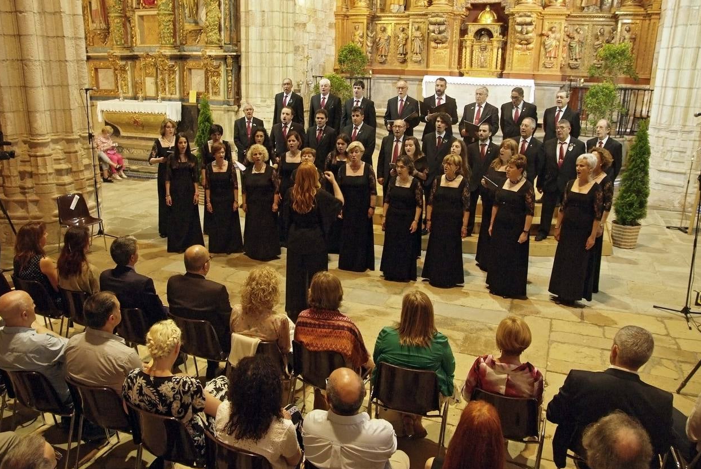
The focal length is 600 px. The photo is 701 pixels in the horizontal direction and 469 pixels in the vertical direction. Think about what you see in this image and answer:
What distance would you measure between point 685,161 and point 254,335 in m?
9.16

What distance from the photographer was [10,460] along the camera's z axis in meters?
2.17

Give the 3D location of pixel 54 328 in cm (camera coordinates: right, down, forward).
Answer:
(-267, 85, 543)

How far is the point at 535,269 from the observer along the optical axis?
7217 mm

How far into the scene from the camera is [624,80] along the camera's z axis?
13222 mm

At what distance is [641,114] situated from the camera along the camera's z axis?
12.5 metres

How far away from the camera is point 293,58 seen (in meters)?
12.3

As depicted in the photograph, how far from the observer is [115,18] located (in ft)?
44.3

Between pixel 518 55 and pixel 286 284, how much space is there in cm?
1037

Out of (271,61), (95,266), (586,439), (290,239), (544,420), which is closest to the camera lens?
(586,439)

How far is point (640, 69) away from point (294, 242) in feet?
36.5

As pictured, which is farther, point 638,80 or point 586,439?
point 638,80

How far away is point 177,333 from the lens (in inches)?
116

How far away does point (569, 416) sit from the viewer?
10.0 ft

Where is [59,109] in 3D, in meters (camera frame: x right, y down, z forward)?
(-3.62, -1.56, 7.45)

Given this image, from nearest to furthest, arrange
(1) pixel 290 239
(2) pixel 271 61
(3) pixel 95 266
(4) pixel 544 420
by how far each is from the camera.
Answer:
(4) pixel 544 420
(1) pixel 290 239
(3) pixel 95 266
(2) pixel 271 61

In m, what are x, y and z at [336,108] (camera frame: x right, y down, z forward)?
(-0.20, -1.88, 8.96)

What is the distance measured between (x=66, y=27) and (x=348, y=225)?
419 cm

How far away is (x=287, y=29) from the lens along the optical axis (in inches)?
464

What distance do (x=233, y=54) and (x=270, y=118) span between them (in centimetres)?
152

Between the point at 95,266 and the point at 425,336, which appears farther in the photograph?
the point at 95,266

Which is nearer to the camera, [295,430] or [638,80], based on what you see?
[295,430]

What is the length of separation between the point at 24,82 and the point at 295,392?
5320 mm
